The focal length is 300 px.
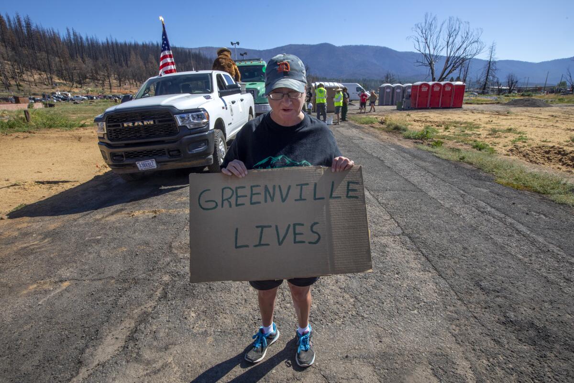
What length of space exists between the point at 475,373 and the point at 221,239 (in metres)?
1.82

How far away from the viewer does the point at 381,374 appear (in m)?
1.94

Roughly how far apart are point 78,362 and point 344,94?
16.9 metres

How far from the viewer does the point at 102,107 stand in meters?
35.1

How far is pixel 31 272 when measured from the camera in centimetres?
315

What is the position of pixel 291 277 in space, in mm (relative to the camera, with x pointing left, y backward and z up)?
(-26, -1729, -493)

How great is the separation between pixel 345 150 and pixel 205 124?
4.39 meters

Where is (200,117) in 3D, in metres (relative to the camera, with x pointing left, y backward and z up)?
(1.50, -5.23, 1.28)

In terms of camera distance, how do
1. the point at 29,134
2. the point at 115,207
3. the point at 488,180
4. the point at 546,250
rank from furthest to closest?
1. the point at 29,134
2. the point at 488,180
3. the point at 115,207
4. the point at 546,250

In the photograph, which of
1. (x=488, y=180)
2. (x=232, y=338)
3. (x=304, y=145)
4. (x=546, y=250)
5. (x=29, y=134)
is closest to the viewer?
(x=304, y=145)

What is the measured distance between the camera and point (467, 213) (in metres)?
4.34

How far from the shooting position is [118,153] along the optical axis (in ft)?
17.1

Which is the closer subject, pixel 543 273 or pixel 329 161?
pixel 329 161

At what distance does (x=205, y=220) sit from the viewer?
172 cm

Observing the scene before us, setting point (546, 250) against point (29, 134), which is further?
point (29, 134)

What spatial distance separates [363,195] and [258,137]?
708 mm

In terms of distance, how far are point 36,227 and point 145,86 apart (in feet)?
12.0

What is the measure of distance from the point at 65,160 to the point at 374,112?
21397 mm

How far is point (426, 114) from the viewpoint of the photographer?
22844 millimetres

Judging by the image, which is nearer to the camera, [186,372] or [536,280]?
[186,372]

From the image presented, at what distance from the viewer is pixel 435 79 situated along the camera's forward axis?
1912 inches

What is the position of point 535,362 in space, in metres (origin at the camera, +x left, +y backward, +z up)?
(-1.65, -2.00, -1.13)

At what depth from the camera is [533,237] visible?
367 cm
